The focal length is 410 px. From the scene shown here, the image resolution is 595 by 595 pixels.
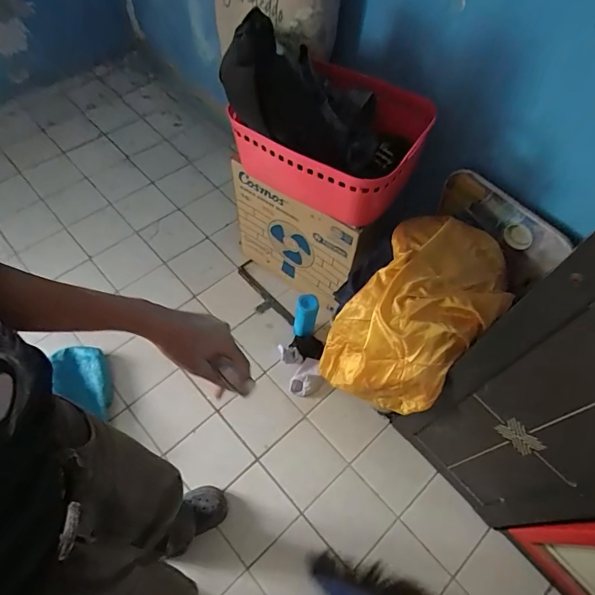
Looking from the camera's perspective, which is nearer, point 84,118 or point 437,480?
point 437,480

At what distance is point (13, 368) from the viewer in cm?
27.5

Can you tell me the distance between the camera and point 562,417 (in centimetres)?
71.9

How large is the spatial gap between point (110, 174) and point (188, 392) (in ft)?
3.738

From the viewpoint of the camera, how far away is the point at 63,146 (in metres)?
1.927

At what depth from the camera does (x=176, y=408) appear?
4.289ft

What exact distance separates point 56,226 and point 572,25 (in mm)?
1790

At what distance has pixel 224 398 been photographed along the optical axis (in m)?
1.329

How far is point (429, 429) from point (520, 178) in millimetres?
779

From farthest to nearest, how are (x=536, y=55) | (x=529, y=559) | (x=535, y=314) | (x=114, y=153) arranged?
(x=114, y=153), (x=529, y=559), (x=536, y=55), (x=535, y=314)

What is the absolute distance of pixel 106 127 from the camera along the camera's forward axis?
78.33 inches

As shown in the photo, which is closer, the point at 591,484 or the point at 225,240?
the point at 591,484

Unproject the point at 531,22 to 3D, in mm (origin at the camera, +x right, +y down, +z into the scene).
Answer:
(435, -508, 767)

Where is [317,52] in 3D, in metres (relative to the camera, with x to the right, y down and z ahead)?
(0.059, -0.707, 1.206)

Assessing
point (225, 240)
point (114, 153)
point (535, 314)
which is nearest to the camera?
point (535, 314)

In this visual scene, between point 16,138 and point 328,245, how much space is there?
161.6cm

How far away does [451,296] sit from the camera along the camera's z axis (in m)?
0.949

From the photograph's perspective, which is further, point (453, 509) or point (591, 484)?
point (453, 509)

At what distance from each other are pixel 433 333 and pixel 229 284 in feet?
2.843

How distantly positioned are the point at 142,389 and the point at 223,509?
0.470 meters

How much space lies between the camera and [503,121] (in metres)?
1.094

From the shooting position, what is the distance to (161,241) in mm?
1669

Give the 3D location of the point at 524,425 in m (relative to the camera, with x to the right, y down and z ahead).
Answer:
(0.471, 0.266, 0.820)
